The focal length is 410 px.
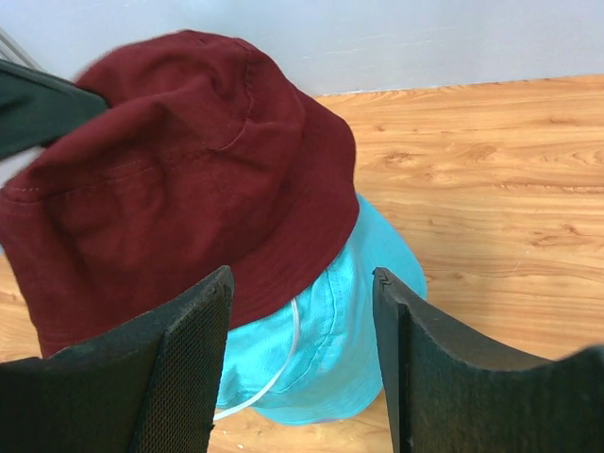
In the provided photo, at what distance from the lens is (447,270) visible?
48.1 cm

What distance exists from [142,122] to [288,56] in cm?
54.2

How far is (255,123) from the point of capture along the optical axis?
0.701 ft

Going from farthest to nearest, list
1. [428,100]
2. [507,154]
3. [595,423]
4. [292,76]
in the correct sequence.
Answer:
[292,76] > [428,100] > [507,154] > [595,423]

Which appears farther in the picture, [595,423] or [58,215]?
[58,215]

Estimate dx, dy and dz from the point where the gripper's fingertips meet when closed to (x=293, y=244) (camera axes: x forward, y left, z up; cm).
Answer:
(9.4, 0.6, 0.8)

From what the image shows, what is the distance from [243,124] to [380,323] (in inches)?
5.14

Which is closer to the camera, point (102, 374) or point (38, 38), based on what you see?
point (102, 374)

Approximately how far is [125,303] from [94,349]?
0.155 m

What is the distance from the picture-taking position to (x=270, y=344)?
257 mm

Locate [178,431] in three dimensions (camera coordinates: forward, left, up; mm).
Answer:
(92, 28, -46)

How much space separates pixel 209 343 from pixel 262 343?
0.148 m

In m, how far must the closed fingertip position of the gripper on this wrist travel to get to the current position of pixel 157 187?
0.102

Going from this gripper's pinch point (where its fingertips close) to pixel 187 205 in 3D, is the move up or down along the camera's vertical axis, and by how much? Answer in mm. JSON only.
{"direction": "up", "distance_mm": 30}

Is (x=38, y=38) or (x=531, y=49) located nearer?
(x=531, y=49)

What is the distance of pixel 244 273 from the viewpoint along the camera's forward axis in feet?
0.780

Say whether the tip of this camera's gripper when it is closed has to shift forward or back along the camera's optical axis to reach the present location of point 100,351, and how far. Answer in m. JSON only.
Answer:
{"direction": "back", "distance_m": 0.075}

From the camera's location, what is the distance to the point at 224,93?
0.209m

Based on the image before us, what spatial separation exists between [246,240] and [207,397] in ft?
0.394

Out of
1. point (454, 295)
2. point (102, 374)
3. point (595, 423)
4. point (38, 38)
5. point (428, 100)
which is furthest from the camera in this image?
point (38, 38)

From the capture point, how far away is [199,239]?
0.216 meters

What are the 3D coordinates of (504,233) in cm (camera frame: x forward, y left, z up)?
(48.1, -24.6, -0.9)

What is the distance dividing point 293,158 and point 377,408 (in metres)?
0.318

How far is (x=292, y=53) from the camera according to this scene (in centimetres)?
67.1

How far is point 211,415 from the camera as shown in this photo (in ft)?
0.396

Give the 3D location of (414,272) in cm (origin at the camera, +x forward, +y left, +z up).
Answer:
(34.6, -9.8, -3.9)

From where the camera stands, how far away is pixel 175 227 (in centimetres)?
21.4
